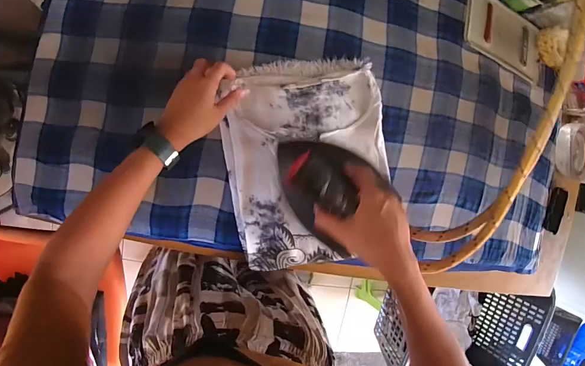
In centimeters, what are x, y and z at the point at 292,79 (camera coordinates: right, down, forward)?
(0.1, -15.0, 52.2)

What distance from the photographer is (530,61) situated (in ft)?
2.046

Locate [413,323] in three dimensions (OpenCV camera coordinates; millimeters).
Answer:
(134, 153, 367)

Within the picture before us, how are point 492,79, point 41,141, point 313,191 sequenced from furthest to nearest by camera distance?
point 492,79
point 41,141
point 313,191

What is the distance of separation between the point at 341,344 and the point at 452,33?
1256 millimetres

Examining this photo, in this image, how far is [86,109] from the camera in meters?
0.472

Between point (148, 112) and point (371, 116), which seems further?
point (371, 116)

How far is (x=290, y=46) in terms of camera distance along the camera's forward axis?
52.6cm

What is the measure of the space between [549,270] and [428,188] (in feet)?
1.552

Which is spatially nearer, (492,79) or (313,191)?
(313,191)

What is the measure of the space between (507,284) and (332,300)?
0.789 metres

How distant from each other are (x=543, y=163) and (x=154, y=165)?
2.493ft

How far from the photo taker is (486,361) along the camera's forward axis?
98.7 cm

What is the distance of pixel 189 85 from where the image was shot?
0.434 m

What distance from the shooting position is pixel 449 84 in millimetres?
597

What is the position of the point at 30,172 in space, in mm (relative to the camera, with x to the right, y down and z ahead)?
(-394, -23, 453)

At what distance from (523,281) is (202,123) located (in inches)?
30.80

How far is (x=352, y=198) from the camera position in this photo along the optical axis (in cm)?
41.3

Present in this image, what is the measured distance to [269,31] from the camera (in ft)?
1.691

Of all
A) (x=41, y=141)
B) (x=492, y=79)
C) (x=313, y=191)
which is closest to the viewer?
(x=313, y=191)

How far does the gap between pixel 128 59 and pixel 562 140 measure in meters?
0.906

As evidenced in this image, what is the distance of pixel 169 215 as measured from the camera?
504mm

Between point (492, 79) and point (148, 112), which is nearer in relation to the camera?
point (148, 112)
